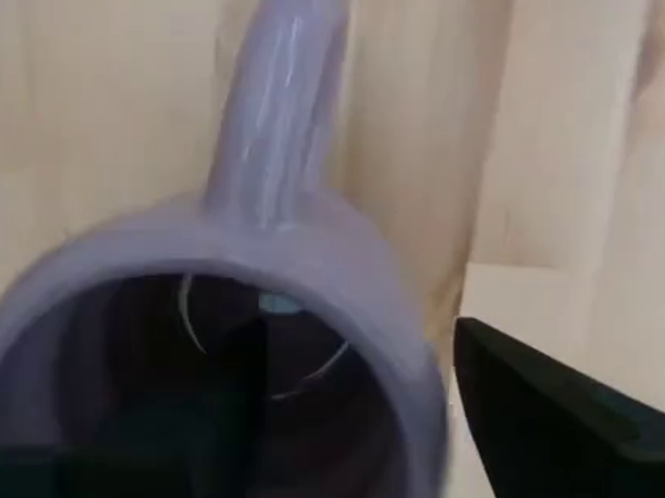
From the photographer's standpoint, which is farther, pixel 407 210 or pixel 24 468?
pixel 407 210

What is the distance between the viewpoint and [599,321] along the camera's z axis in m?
0.184

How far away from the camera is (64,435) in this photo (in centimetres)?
9.4

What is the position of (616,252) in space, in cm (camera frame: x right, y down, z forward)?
(9.8, 0.1, 17.9)

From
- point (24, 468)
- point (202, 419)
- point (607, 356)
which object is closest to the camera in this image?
point (24, 468)

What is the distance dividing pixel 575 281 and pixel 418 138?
2.93 inches

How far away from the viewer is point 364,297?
0.244 feet

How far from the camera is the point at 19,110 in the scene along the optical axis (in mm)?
170

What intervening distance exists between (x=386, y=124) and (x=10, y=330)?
0.424 ft

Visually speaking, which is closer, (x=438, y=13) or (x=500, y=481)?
(x=500, y=481)

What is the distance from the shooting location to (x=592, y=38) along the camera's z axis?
0.166 metres

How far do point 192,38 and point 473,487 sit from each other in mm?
189

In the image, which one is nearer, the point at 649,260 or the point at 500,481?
the point at 500,481

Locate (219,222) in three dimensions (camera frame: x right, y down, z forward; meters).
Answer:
(-0.016, -0.004, 0.073)

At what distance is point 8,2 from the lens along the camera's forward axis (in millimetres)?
164

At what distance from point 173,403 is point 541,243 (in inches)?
5.78

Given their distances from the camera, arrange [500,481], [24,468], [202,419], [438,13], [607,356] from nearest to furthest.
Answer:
[24,468]
[202,419]
[500,481]
[438,13]
[607,356]

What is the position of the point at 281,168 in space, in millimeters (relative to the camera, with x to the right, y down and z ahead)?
(-8, -12, 76)

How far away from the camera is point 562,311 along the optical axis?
0.183 meters

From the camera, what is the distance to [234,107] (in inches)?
3.01

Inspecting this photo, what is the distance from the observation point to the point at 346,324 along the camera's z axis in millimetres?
72

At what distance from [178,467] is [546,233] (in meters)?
0.155

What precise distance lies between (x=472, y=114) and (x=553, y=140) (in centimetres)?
2.8
